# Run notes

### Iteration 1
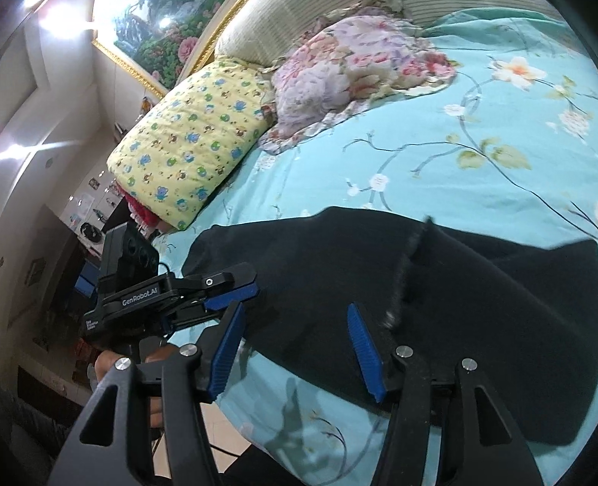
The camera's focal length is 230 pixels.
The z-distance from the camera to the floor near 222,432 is 100 centimetres.
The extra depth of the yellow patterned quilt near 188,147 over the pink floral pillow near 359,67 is 18 centimetres.
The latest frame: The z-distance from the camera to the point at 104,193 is 211 centimetres.
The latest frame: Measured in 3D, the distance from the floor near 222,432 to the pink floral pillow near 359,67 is 170 centimetres.

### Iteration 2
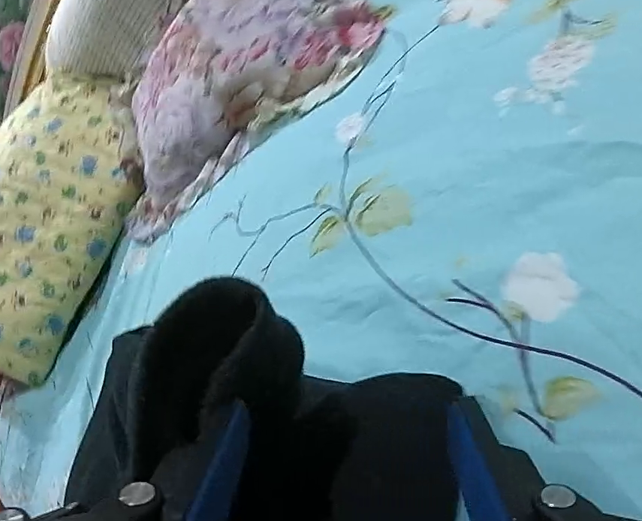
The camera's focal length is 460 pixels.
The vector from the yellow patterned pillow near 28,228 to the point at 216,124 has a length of 38 centimetres.
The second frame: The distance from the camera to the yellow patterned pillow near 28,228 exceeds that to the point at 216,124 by 11 centimetres.
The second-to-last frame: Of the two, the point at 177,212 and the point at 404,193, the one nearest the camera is the point at 404,193.
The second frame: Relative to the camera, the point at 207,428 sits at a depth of 11 centimetres.
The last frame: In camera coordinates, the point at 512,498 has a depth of 7 centimetres.
